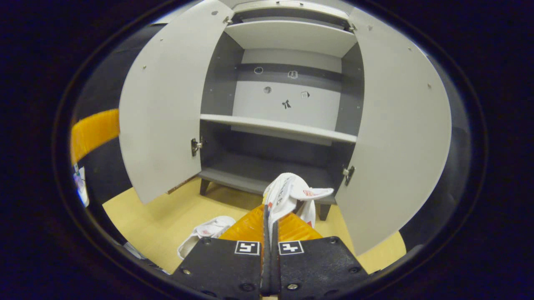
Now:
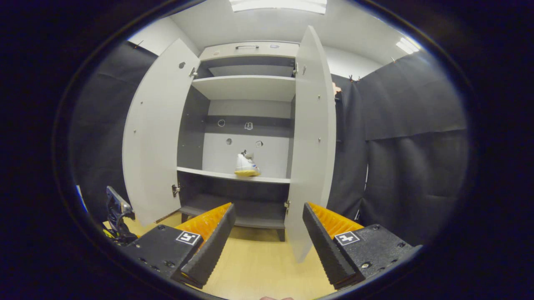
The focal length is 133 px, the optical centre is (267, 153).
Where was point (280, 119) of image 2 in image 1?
[330, 72]
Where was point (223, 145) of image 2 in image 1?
[260, 93]
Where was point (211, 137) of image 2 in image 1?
[245, 84]
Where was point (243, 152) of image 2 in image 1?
[285, 102]
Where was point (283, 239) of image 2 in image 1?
[324, 218]
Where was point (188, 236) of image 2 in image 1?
on the gripper
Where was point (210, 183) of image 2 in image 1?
[240, 140]
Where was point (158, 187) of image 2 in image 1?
[171, 142]
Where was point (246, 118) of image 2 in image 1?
[290, 66]
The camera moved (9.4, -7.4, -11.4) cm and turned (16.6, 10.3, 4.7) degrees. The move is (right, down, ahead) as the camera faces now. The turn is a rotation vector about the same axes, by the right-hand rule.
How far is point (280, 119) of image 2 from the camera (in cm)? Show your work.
Match in image 1: (330, 72)
Lens distortion: too large to triangulate
Depth by eye ~ 72.2 cm
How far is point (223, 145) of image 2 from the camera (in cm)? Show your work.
Match in image 1: (260, 93)
Lens distortion: too large to triangulate
Depth by eye ~ 73.0 cm
